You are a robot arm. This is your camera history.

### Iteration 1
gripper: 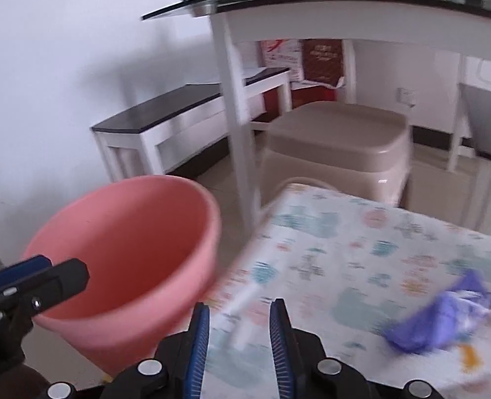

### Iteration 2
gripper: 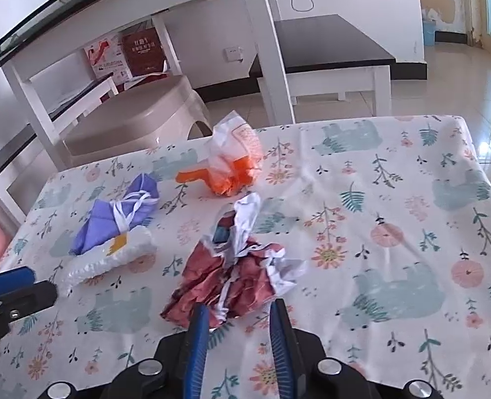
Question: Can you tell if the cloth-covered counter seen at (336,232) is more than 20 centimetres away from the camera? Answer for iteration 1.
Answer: yes

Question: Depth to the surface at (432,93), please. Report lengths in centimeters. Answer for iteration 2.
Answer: 140.6 centimetres

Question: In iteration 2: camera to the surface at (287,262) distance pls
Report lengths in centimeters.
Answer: 16.9 centimetres

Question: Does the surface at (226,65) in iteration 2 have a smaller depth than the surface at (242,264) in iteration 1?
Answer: no

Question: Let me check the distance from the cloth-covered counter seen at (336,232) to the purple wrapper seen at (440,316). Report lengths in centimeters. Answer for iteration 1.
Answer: 13.8 centimetres

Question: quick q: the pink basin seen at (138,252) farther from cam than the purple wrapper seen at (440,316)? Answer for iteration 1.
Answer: yes

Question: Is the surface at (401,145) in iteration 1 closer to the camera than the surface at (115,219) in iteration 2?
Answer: no

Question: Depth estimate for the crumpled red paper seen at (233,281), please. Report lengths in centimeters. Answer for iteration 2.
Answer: 16.2 centimetres

